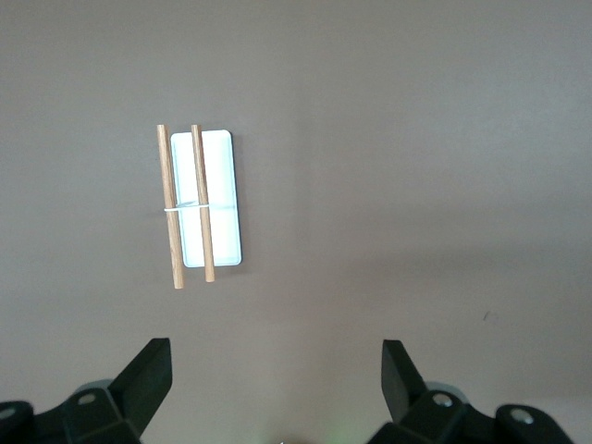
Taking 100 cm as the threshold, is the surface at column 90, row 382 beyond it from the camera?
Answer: nope
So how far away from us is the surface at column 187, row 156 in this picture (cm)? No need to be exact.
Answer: 63 cm
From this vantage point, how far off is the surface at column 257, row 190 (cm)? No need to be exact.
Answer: 64 cm
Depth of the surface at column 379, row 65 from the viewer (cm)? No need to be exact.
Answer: 61 cm
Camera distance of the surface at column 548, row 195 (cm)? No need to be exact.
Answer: 63 cm
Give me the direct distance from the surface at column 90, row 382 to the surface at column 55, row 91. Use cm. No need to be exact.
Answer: 56 cm
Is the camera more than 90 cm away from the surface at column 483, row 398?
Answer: nope
